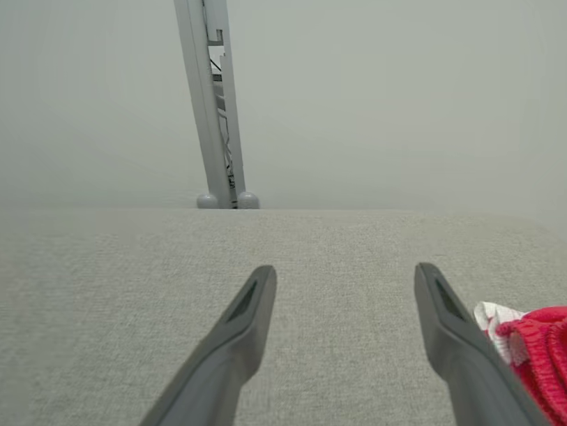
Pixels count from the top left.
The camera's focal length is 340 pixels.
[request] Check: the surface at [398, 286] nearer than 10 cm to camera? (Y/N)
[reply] N
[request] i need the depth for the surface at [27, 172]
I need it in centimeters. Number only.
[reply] 67.4
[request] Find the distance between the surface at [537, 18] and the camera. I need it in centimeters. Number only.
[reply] 48.1
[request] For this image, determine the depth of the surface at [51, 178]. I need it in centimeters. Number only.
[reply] 67.7
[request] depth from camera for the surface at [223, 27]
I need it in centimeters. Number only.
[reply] 54.2
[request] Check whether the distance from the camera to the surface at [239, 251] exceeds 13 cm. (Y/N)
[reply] Y
